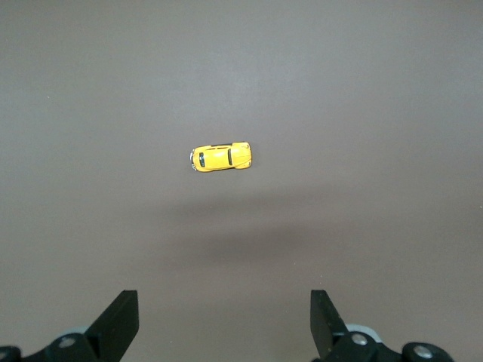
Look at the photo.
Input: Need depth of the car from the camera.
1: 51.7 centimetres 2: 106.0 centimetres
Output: 1
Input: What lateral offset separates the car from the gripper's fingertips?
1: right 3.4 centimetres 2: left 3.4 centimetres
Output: 2
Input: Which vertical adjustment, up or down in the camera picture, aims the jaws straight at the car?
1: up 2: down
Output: 1
